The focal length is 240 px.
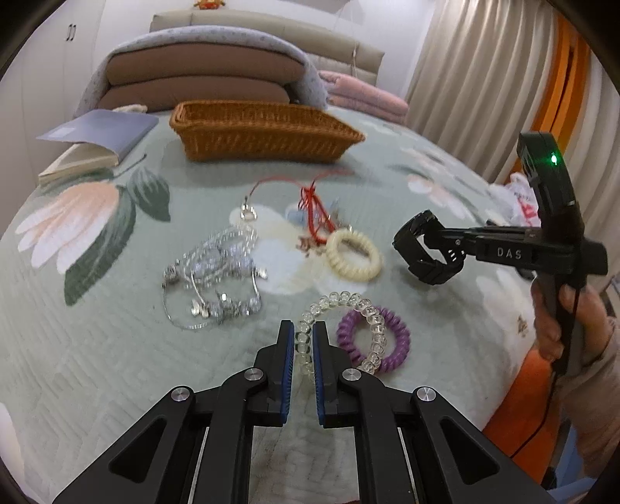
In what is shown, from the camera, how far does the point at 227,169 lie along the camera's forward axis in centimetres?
28.1

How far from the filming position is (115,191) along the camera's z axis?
20.3 centimetres

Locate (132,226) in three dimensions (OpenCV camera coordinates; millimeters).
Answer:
(-158, -35, 176)

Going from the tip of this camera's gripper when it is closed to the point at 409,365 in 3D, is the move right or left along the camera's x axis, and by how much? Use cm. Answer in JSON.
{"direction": "right", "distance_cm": 7.4}

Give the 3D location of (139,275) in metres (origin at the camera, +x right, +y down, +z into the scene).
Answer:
(-0.122, 0.007, 0.146)

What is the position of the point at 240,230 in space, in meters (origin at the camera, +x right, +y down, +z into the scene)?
(-0.056, -0.030, 0.203)

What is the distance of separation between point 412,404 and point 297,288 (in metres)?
0.124

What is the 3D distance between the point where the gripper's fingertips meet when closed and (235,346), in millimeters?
43

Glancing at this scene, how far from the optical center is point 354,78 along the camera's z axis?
113.5cm

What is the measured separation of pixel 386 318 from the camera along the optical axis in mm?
165

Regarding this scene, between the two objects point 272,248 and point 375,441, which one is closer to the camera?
point 375,441

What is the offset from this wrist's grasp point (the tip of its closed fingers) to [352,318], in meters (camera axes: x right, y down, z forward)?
(0.033, 0.002, 0.030)

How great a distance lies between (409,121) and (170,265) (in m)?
2.566

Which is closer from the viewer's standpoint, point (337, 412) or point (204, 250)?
point (337, 412)

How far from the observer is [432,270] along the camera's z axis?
0.178 metres

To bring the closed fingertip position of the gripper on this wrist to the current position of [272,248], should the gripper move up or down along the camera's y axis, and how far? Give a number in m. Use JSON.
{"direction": "up", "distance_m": 0.049}

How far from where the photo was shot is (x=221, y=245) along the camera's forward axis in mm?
185

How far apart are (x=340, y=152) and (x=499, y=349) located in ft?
1.132

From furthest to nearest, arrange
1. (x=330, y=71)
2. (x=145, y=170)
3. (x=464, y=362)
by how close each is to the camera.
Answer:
(x=330, y=71) > (x=145, y=170) > (x=464, y=362)

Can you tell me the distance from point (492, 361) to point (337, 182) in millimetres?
295

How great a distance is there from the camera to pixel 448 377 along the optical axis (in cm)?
14.7

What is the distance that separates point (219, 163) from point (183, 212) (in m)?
0.121

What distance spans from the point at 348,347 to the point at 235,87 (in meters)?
0.747

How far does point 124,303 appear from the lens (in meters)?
0.128

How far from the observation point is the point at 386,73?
1698 mm

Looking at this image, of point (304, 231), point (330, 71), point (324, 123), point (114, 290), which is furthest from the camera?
point (330, 71)

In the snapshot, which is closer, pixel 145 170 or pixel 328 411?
pixel 328 411
